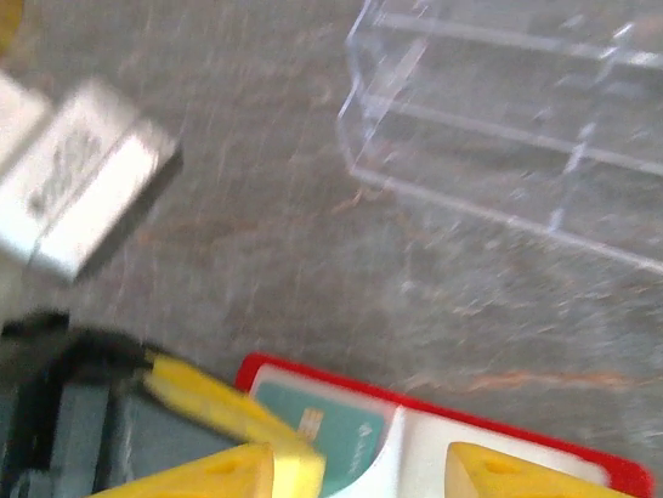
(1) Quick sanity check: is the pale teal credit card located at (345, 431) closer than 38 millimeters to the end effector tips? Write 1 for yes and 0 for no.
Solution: 0
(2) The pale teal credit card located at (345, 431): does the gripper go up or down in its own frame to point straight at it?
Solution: down
